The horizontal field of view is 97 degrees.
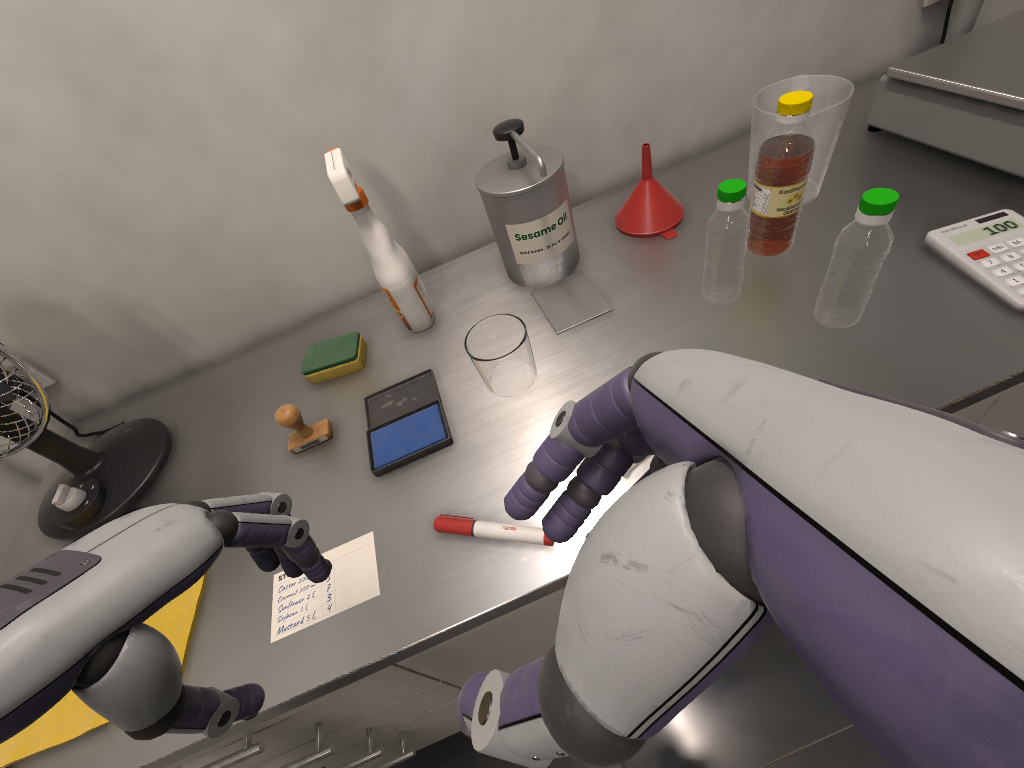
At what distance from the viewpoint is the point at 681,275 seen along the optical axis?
2.196 feet

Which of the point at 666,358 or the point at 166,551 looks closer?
the point at 666,358

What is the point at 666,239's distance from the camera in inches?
28.78

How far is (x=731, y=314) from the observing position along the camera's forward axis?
598mm

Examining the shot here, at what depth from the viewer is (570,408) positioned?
0.577ft

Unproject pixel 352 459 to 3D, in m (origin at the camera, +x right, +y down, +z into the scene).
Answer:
(-0.217, 0.103, 0.613)

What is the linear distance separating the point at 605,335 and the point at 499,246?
8.99 inches

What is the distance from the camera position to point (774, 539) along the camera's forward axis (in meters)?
0.062

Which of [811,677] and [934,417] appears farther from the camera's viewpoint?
[811,677]

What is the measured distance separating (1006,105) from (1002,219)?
0.154 metres

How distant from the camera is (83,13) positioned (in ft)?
1.680

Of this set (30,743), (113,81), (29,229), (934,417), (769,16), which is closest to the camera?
(934,417)

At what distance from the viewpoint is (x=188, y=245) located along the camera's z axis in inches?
27.81

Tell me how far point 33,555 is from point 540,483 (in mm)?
878

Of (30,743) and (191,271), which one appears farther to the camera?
(191,271)

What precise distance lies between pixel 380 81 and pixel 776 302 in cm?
62.4

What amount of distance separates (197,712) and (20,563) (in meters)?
0.706

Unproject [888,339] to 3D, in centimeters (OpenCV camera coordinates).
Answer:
(42.9, -5.1, 51.5)

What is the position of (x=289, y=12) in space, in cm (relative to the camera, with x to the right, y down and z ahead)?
(-27.8, -46.4, 56.4)

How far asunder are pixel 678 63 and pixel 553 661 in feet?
3.018

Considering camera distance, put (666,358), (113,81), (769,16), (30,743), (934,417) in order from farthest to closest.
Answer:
1. (769,16)
2. (113,81)
3. (30,743)
4. (666,358)
5. (934,417)

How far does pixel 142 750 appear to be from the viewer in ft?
1.468

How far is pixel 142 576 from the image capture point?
0.199m
